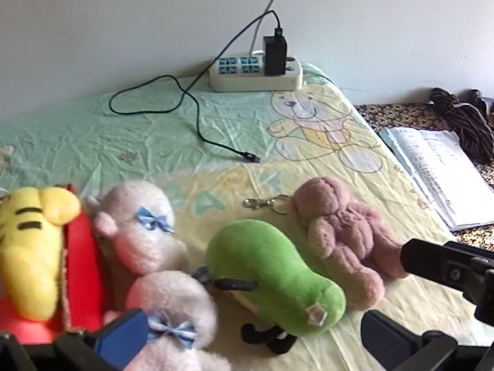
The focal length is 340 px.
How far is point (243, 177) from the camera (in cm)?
43.6
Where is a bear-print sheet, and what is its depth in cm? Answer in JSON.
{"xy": [306, 133], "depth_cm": 50.8}
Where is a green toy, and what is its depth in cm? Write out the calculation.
Location: (253, 263)
Edge pixels: (240, 220), (304, 336)
Apparent size = √((304 − 240)² + (336 − 220)²) = 132 px
True size ≈ 11.4 cm
Distance from the camera = focal length × true size / apparent size = 340 × 11.4 / 132 = 29.4 cm
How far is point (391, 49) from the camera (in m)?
0.695
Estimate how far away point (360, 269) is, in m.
0.322
